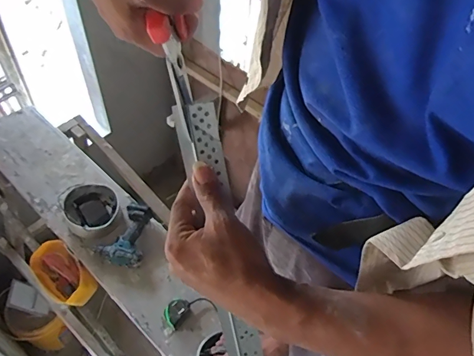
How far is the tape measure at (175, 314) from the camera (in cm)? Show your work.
Endpoints: (188, 301), (168, 326)
Real size ≈ 9.5 cm
Apparent size = √((188 − 168)² + (326 − 301)²) = 32 px
Focal length ≈ 400 px
Distance from the camera = focal length × real size ÷ apparent size = 400 × 9.5 ÷ 32 = 118.8 cm
